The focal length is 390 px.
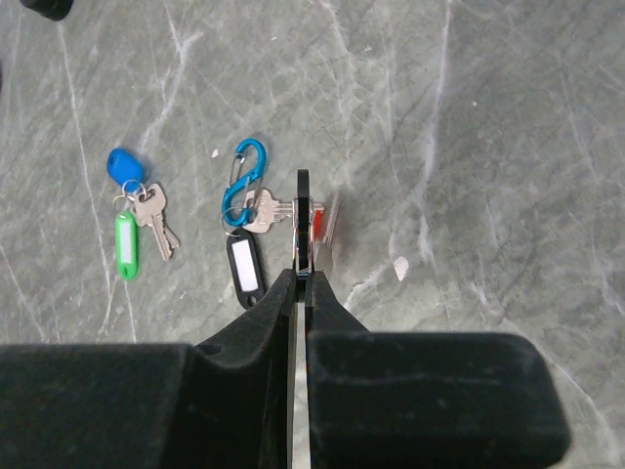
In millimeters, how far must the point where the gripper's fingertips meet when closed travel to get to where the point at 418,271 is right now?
60

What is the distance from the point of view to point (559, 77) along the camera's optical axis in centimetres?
15.5

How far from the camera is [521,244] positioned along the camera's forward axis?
16.2 centimetres

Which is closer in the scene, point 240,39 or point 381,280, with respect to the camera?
point 381,280

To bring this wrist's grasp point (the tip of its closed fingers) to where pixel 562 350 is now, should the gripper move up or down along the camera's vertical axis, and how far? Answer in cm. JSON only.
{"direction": "down", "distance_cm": 3.2}

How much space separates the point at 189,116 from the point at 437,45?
0.156 metres

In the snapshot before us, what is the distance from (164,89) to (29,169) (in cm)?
17.6

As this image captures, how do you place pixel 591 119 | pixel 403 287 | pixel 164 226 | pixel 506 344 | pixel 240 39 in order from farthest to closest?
pixel 164 226 → pixel 240 39 → pixel 403 287 → pixel 591 119 → pixel 506 344

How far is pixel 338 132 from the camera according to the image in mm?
200

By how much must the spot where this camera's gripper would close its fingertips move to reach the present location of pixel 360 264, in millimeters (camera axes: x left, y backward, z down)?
(-24, -46, 0)

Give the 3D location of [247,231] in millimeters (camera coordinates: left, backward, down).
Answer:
(42, -224, 0)

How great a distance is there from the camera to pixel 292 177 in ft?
0.700

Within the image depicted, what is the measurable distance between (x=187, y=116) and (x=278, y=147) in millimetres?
76

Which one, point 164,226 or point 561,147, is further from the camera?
point 164,226

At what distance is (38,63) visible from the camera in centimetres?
32.6

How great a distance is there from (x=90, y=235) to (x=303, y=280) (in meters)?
0.240

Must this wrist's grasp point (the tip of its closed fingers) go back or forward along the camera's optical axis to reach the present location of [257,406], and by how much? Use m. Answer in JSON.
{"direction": "back", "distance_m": 0.096}

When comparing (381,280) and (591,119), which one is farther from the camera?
(381,280)

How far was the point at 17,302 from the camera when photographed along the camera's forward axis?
35.0cm

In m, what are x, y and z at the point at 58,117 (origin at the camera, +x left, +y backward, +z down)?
(0.217, -0.315, -0.094)

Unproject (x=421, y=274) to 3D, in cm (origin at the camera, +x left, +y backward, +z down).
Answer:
(-4.8, -18.2, 2.0)

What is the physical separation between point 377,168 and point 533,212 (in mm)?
72

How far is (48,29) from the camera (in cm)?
31.9

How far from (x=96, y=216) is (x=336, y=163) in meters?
0.205

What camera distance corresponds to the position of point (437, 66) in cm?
17.7

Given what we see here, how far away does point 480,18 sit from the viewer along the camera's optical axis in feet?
0.552

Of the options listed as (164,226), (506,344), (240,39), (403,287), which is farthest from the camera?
(164,226)
